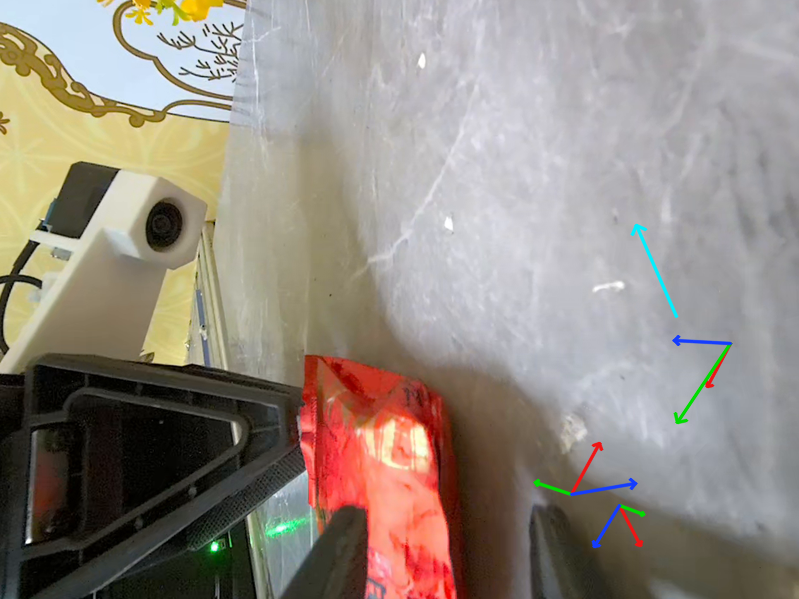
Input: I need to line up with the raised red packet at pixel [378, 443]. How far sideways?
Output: 0.016 m left
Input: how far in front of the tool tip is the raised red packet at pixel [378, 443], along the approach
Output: 0.024 m
